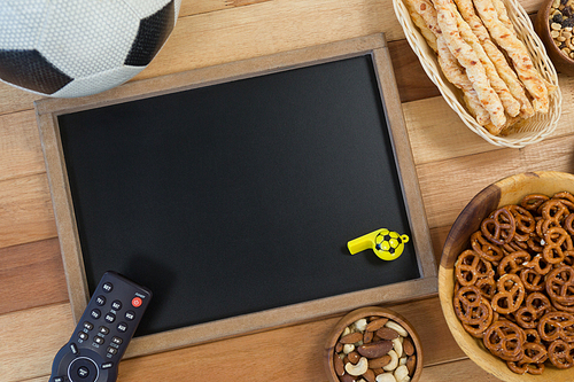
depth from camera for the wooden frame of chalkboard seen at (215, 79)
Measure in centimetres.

Roughly 47.5 centimetres.

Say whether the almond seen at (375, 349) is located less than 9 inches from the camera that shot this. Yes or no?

No.

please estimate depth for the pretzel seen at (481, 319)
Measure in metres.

Roughly 0.441 metres.

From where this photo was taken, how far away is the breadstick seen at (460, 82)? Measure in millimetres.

Roughly 462 millimetres.

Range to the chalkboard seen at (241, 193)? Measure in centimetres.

Roughly 47.9 centimetres.

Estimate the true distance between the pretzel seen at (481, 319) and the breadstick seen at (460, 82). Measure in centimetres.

Roughly 18.7 centimetres.

